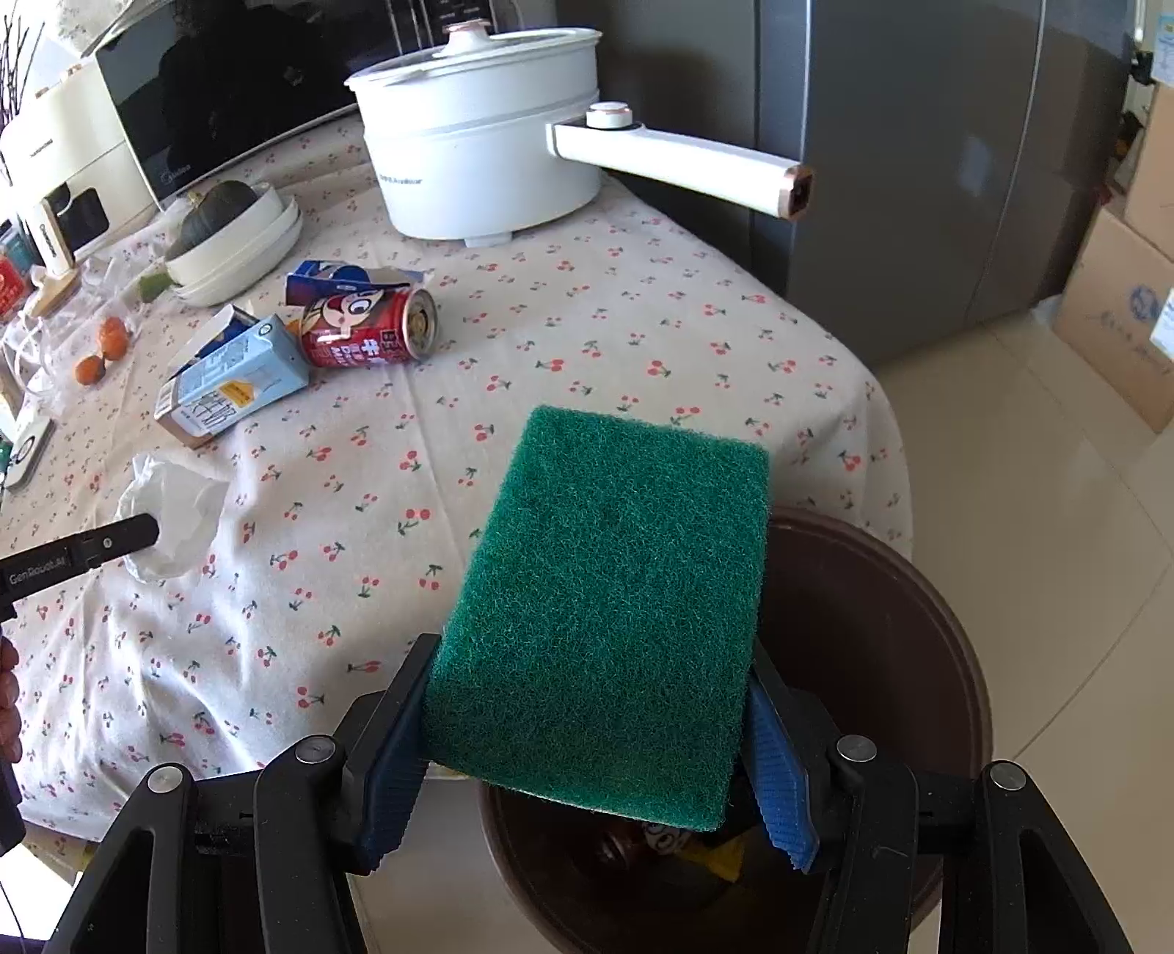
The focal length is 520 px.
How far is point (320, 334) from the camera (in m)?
0.297
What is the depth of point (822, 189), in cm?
40.0
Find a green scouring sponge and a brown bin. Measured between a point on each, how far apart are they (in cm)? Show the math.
Green scouring sponge: at (610, 610), depth ≈ 10.4 cm
Brown bin: at (918, 661), depth ≈ 24.9 cm
Offset in the image plane ≈ 20.2 cm
Depth offset = 24.9 - 10.4 = 14.5 cm
Total distance = √(offset in the image plane² + depth offset²) = √(20.2² + 14.5²) = 24.9 cm
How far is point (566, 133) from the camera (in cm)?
34.9
